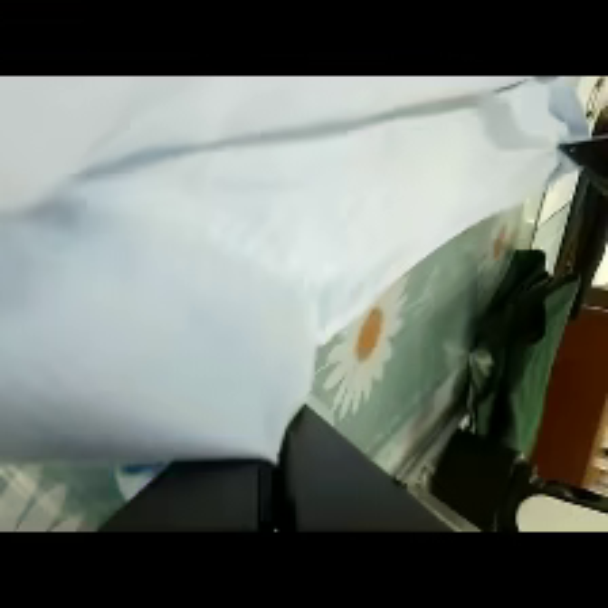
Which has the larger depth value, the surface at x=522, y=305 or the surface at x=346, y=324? surface at x=522, y=305
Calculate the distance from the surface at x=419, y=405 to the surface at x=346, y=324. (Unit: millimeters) 239
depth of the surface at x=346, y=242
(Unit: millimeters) 385
